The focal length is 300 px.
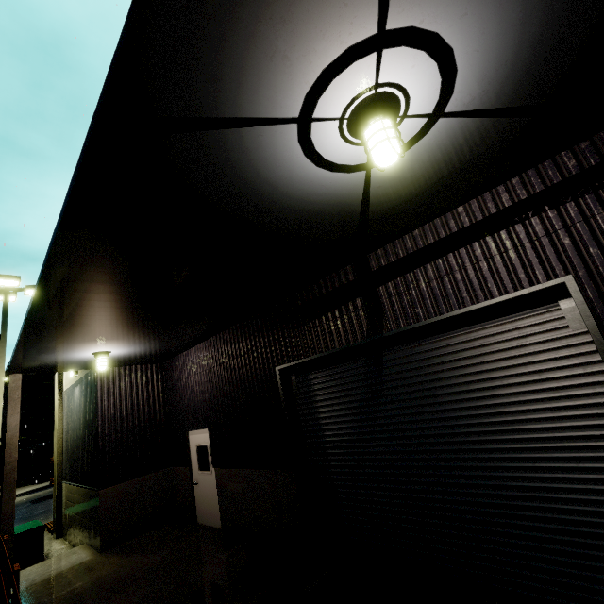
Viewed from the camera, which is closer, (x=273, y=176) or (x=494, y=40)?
(x=494, y=40)

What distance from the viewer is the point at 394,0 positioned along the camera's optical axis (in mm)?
1677

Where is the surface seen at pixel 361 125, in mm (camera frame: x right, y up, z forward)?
(462, 1358, 2330)

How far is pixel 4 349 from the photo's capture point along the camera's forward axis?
12.0 meters

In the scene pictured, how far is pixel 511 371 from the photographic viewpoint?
388 cm

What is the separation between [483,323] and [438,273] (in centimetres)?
91

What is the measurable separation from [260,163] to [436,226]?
2891 millimetres

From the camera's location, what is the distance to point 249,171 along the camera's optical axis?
8.82ft

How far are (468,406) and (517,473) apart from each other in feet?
2.94

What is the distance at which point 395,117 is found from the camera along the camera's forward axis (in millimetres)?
2324

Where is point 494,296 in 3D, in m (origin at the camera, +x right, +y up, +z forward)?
(2.43, 0.07, 3.82)

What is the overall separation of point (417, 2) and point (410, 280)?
3.34 meters

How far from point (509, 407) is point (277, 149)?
13.5 feet

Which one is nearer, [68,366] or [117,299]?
[117,299]

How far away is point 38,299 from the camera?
164 inches

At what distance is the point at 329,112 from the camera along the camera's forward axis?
228 centimetres

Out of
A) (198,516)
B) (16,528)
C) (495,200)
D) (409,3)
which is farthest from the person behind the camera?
(16,528)

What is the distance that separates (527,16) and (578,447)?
13.5 feet

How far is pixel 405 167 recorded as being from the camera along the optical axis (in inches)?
122

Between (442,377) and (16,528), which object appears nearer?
(442,377)

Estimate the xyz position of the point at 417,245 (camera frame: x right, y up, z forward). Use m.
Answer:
(1.74, 0.84, 4.54)

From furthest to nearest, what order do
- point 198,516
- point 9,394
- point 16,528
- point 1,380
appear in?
point 1,380 → point 16,528 → point 198,516 → point 9,394

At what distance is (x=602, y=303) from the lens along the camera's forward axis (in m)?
3.14
